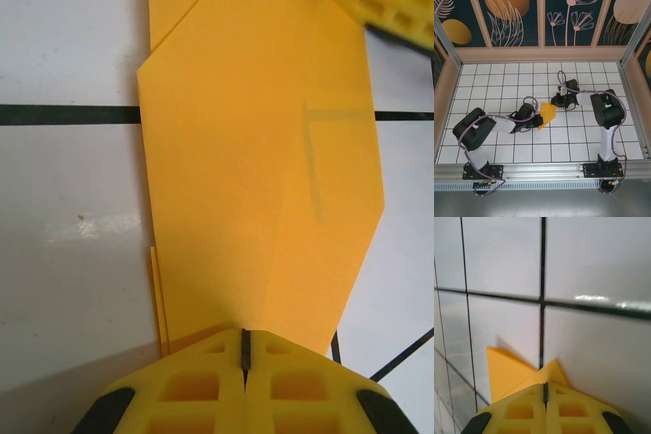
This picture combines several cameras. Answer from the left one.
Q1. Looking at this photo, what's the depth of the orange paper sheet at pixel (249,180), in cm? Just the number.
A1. 10.0

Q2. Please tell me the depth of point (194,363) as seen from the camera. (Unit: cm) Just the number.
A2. 7.4

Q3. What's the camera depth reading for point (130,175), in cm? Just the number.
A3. 8.2

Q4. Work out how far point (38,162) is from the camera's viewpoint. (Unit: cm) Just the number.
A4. 7.2

